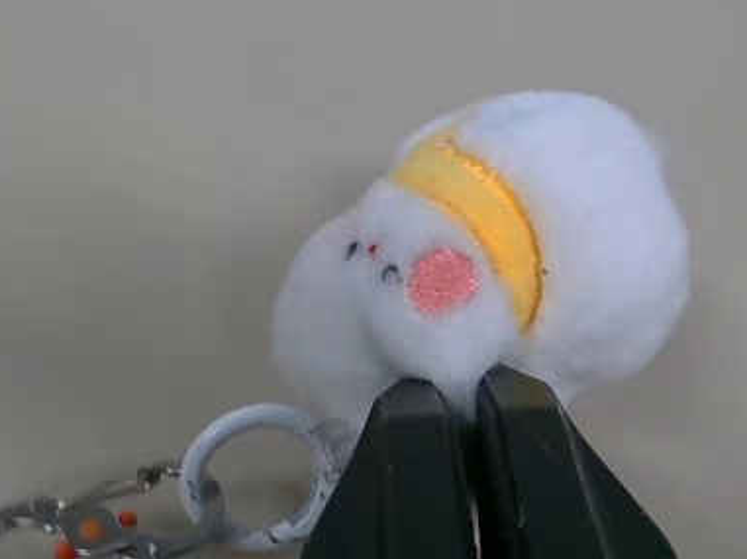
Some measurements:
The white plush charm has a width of 5.6 cm.
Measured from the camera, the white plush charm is 9.8 cm away.
